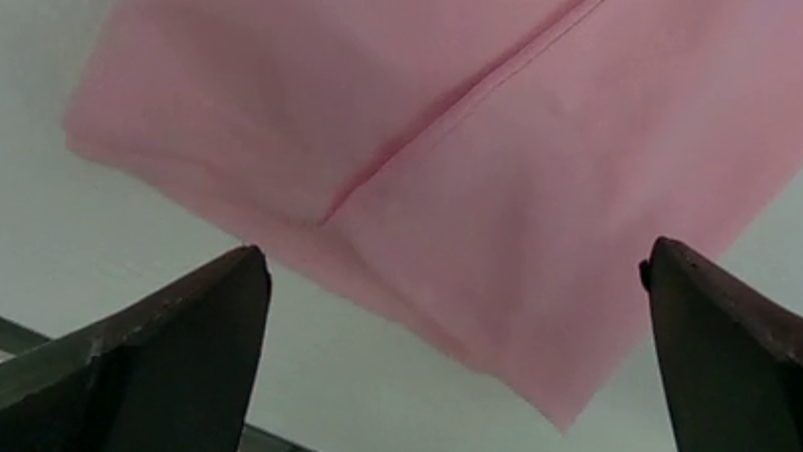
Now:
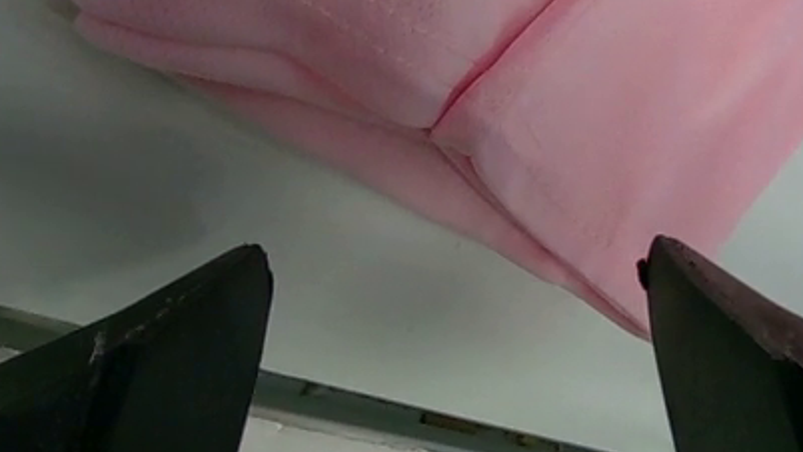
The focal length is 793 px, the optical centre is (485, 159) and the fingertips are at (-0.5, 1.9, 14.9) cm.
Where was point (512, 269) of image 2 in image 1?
[435, 354]
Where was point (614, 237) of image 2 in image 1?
[506, 326]
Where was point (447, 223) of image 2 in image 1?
[364, 303]
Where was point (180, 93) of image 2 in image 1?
[141, 188]
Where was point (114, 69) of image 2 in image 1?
[95, 169]
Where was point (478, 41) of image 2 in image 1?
[354, 159]
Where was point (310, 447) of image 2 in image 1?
out of view
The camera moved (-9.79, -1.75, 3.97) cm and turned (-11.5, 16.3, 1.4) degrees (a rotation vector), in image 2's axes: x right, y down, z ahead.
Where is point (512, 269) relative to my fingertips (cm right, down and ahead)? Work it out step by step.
Match in image 1: (435, 354)
Lens distortion: small
With the camera's turn undone = (435, 354) rotated by (11.5, -16.3, -1.4) degrees = (205, 201)
Shift in x = 205 − 512 = -307 px
Pixels from centre = 205 − 485 = -280 px
Depth = (focal length × move right − pixels from centre × move ahead) ÷ shift = (793 × (-9.79) − (-280) × 3.97) ÷ (-307) = (-7763.47 − (-1111.6)) ÷ (-307) = -6651.87 ÷ (-307) = 21.7 cm
Right of the camera = (x − centre x) × depth ÷ focal length = (512 − 485) × 21.7 ÷ 793 = 0.7 cm
Down from the camera = (y − centre y) × depth ÷ focal length = (269 − 159) × 21.7 ÷ 793 = 3.0 cm
From the fingertips = (right, down, depth) − fingertips = (0.7, 3.0, 21.7) − (-0.5, 1.9, 14.9) = (1.2, 1.1, 6.8) cm
If I closed now, would that point be between the fingertips? no
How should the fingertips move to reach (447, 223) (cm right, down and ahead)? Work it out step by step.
Match in image 1: (364, 303)
Lens distortion: small
With the camera's turn undone = (364, 303) rotated by (11.5, -16.3, -1.4) degrees = (121, 153)
Shift in x = 121 − 447 = -326 px
Pixels from centre = 121 − 485 = -364 px
Depth = (focal length × move right − pixels from centre × move ahead) ÷ shift = (793 × (-9.79) − (-364) × 3.97) ÷ (-326) = (-7763.47 − (-1445.08)) ÷ (-326) = -6318.39 ÷ (-326) = 19.4 cm
Right of the camera = (x − centre x) × depth ÷ focal length = (447 − 485) × 19.4 ÷ 793 = -0.9 cm
Down from the camera = (y − centre y) × depth ÷ focal length = (223 − 159) × 19.4 ÷ 793 = 1.6 cm
From the fingertips = (right, down, depth) − fingertips = (-0.9, 1.6, 19.4) − (-0.5, 1.9, 14.9) = (-0.4, -0.3, 4.5) cm
If I closed now, would that point be between the fingertips? no
